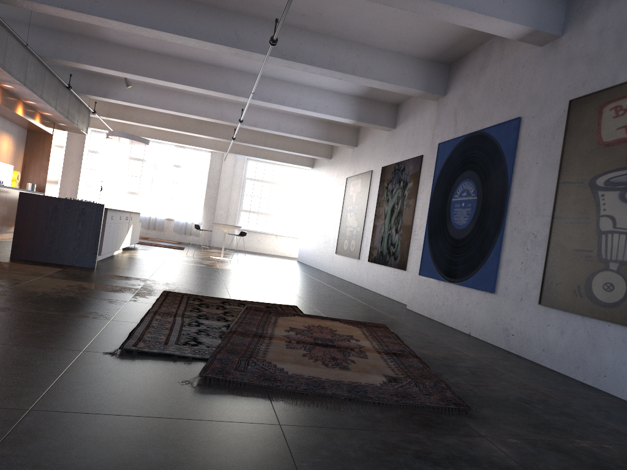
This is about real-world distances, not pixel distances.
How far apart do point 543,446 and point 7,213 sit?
10895 millimetres

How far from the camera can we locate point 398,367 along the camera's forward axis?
4.19 meters

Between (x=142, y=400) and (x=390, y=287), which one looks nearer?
(x=142, y=400)

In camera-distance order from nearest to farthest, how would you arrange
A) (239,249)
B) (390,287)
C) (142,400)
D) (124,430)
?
(124,430)
(142,400)
(390,287)
(239,249)

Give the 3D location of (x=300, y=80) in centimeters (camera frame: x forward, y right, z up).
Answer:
(1072, -72, 329)

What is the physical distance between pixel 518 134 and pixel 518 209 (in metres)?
0.93

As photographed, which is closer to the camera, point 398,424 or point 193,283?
point 398,424

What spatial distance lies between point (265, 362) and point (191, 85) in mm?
8182

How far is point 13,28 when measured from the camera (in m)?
9.68

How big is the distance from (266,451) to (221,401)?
64 centimetres

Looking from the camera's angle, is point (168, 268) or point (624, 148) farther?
point (168, 268)

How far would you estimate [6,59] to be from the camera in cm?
814

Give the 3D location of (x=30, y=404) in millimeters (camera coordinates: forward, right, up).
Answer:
(2405, -1358, -701)

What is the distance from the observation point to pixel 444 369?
4472 mm

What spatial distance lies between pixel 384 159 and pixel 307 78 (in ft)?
8.30

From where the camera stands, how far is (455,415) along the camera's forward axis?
3206mm

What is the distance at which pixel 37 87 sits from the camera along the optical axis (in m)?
9.71

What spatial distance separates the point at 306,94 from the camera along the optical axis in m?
11.0

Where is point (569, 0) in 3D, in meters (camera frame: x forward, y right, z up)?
(5.82, 2.50, 2.65)

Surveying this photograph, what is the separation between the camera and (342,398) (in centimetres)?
317

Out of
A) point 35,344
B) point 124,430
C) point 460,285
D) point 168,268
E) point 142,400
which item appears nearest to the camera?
point 124,430

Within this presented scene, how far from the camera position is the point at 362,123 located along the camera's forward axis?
37.5ft

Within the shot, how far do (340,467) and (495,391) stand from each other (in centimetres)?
209
